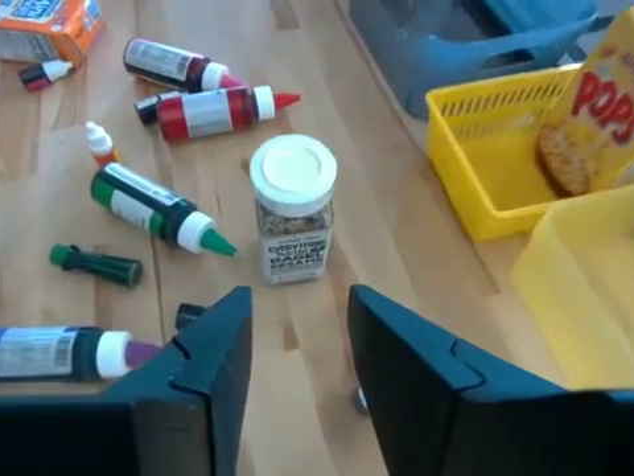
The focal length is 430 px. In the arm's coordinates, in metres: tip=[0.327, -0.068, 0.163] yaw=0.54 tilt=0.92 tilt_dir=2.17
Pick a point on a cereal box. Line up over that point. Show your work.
Cereal box: at (602, 126)
Where the gripper would land: (309, 419)
Offset right in the image ≈ 0.198 m
Offset up in the image ≈ 0.162 m
Image right, in the arm's axes = (cos(yaw), sin(yaw)) = (cos(0.54), sin(0.54)) = (0.858, 0.514)
Image up, in the arm's axes = (-sin(yaw), cos(yaw)) = (-0.514, 0.858)
Move = offset right · image right + offset up · image up = 0.198 · (0.858, 0.514) + 0.162 · (-0.514, 0.858) = (0.087, 0.241) m
Target = tip + move = (0.327, -0.068) + (0.087, 0.241) = (0.414, 0.173) m
Length of the move = √(0.087² + 0.241²) = 0.256 m
Lined up to begin with (within 0.02 m)? 0.256 ≥ 0.02, so no
